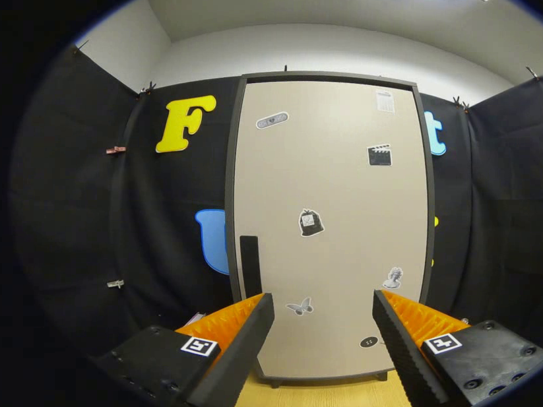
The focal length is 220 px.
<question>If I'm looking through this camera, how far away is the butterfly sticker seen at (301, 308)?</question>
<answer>34.3 cm</answer>
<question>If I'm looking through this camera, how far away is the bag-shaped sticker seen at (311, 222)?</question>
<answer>34.6 cm</answer>
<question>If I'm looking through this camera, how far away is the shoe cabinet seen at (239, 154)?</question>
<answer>37.7 cm</answer>
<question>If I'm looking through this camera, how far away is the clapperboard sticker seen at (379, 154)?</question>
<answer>32.8 cm</answer>
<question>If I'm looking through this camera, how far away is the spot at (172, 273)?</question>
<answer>83.4 cm</answer>
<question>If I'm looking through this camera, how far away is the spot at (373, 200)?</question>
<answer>32.7 cm</answer>
